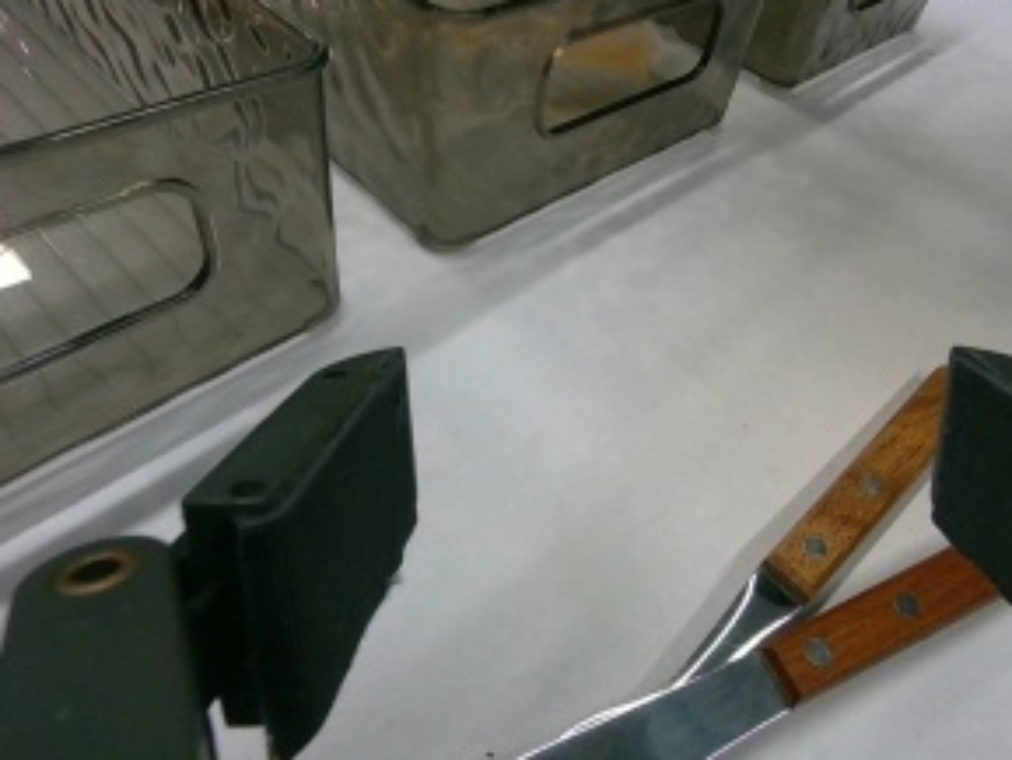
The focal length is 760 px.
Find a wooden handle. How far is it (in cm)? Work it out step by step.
Position in the image: (870, 488)
Endpoints: (851, 467), (895, 507)
Size in the image = √((895 − 851)² + (507 − 467)²) = 59 px
True size ≈ 1.4 cm
Distance from the camera = focal length × true size ÷ size in the image = 760 × 1.4 ÷ 59 = 18.0 cm
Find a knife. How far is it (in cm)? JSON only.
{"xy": [691, 719], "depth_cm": 14.6}
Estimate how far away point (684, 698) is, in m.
0.148
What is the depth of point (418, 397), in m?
0.196
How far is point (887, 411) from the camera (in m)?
0.225
